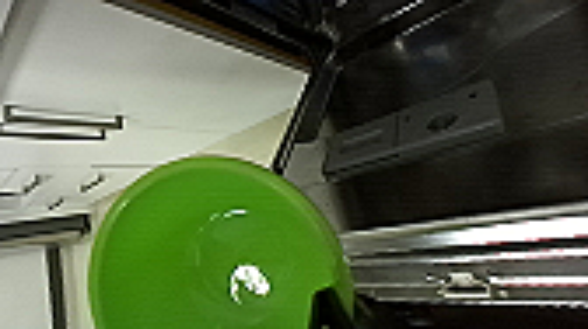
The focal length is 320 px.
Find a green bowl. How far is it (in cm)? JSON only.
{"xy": [211, 253], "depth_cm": 20.1}
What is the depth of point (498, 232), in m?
0.238
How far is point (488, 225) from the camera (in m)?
0.244
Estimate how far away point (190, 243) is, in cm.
21.0
